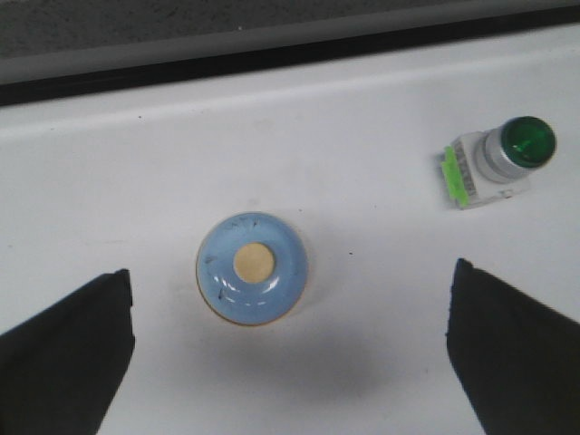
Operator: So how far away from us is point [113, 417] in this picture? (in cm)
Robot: The camera is 23.4 centimetres from point [113, 417].
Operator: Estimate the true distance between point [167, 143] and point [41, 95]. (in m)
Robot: The distance is about 0.080 metres.
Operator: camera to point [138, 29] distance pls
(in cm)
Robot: I'd say 21.6 centimetres.
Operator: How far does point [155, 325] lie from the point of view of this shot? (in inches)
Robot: The camera is 9.8 inches from point [155, 325].
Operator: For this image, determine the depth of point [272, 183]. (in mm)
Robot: About 276 millimetres from the camera.
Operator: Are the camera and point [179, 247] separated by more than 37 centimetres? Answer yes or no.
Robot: No.
